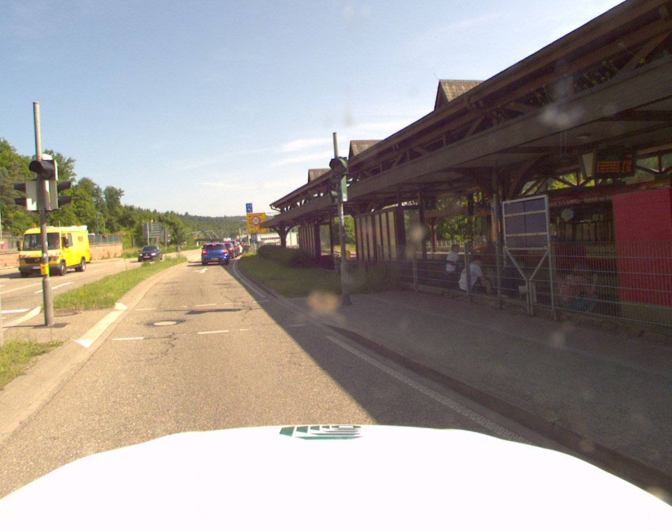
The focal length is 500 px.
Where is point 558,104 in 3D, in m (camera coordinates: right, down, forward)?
(3.24, -2.34, 7.34)

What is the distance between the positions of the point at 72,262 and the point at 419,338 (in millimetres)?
26931

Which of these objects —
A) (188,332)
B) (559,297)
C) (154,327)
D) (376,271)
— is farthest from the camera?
(376,271)

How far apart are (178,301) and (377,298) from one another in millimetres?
5426

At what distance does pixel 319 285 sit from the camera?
46.5 ft

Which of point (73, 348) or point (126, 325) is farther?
point (126, 325)

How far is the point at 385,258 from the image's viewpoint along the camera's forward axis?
1481 centimetres

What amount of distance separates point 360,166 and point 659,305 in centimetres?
1589

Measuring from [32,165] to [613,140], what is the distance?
36.6ft

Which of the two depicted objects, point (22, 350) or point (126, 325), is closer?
point (22, 350)

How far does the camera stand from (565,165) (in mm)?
11974

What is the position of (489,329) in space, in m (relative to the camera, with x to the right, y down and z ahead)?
(2.27, 0.93, 7.63)

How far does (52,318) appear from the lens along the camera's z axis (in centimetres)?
955

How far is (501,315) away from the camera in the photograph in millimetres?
8883

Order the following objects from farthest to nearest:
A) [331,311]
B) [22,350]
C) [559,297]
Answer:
[331,311]
[559,297]
[22,350]

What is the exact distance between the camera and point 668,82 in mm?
5737

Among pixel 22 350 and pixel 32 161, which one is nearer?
pixel 22 350

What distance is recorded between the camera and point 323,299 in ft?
40.2

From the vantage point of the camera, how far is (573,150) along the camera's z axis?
9.73 m

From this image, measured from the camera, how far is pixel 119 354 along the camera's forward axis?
6927mm

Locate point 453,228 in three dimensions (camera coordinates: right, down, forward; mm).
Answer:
(11787, -3806, 51248)

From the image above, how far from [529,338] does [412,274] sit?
19.7 ft

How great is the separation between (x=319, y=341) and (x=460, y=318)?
2.78 meters
